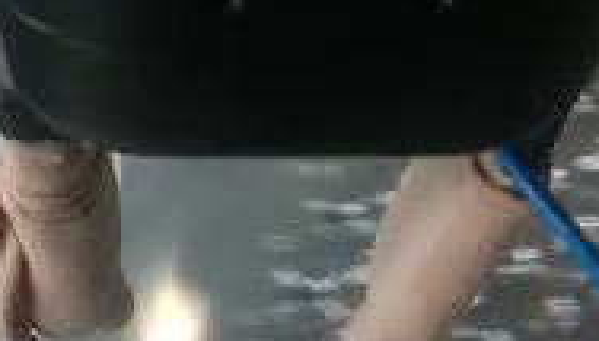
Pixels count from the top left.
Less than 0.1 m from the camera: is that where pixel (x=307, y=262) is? no
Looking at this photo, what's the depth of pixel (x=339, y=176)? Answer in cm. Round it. 23 cm
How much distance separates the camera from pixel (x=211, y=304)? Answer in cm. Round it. 22 cm
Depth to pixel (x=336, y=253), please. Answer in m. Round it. 0.23 m
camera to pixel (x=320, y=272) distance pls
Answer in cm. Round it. 23 cm
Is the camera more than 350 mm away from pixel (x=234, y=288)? no
